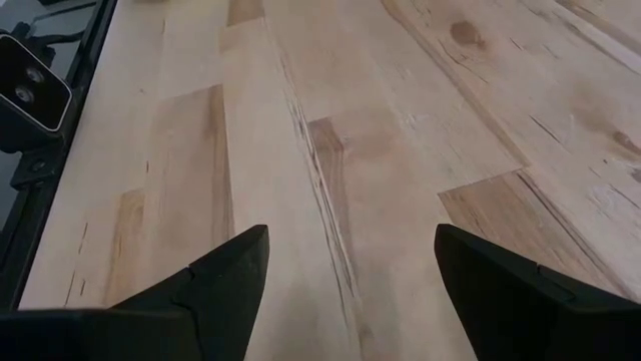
Let me know the depth of pixel x=479, y=89. Round it.
About 17 cm
Which of pixel x=206, y=298 and pixel x=545, y=47 is at the greater distance from the camera?
Pixel x=545, y=47
Is pixel x=199, y=191 more than 30 cm from where the picture was taken? Write 1 for yes and 0 for no.
0
how much further is pixel x=610, y=96 than pixel x=374, y=299 from the cam
Round it.
About 4 cm
Quick check: how far is pixel x=545, y=47 from pixel x=206, y=298? Round it.
About 22 cm
If I'm looking through this camera, how far away is pixel x=287, y=107? Round it.
About 19 cm
